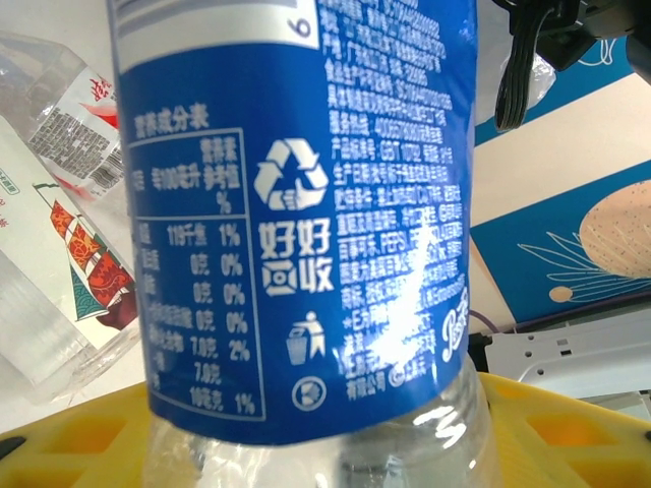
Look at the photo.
(1) How far into the scene is the point at (585, 72), counting from the camera? Roughly is fine.
Solution: 49 centimetres
(2) Which has the lower depth value, the point at (492, 125) or the point at (36, 413)?
Solution: the point at (36, 413)
(3) Quick one: depth of the point at (101, 102)? Roughly is fine.
Solution: 22 centimetres
(4) Identify whichever of the point at (525, 256) and the point at (185, 174) lies farther from the camera.
Solution: the point at (525, 256)
(5) distance from camera to the point at (67, 249)? Roughly is fine.
Solution: 17 centimetres
(6) What's the spatial distance between the point at (585, 72) and the point at (36, 413)? Roughly is fine.
Solution: 63 centimetres
